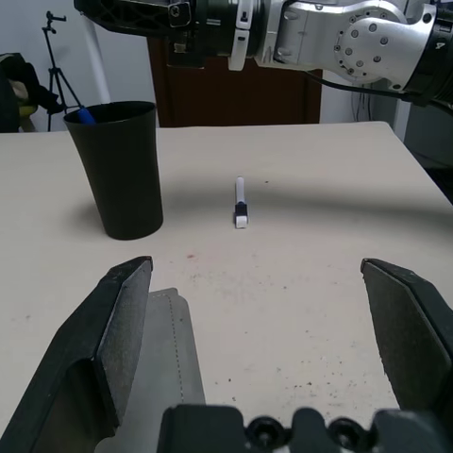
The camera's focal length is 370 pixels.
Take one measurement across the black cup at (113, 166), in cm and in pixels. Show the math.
Physical size ~ 13.0 cm
Edges: (109, 103), (118, 238)
Size in pixels = sqrt((118 - 109)**2 + (238 - 103)**2) = 135 px
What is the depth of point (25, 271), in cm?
32.1
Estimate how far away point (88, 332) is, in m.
0.078
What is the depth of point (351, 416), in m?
0.188
